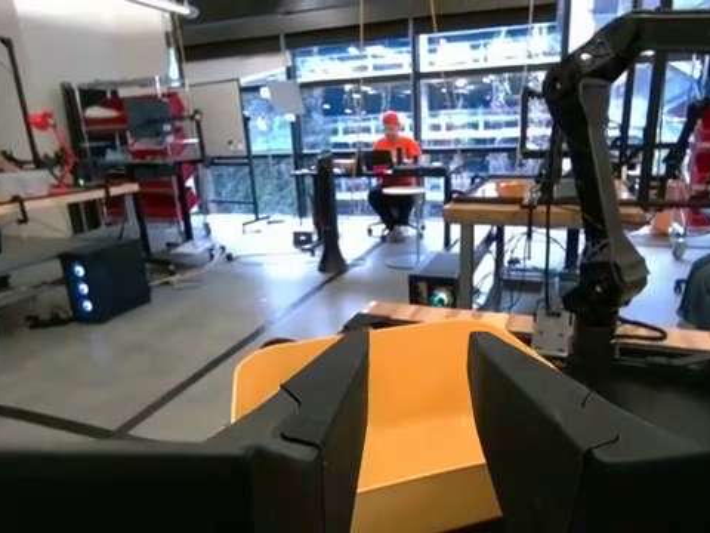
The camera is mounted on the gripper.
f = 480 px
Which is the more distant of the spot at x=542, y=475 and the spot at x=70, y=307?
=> spot at x=70, y=307
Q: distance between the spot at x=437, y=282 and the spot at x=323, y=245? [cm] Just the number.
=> 167
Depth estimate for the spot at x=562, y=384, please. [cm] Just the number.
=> 8
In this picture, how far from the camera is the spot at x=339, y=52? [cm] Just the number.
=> 466
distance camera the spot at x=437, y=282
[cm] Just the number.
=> 210
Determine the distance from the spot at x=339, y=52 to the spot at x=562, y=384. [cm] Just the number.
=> 504
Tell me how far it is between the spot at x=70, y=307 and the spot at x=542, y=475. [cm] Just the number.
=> 389
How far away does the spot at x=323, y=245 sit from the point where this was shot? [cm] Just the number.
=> 365
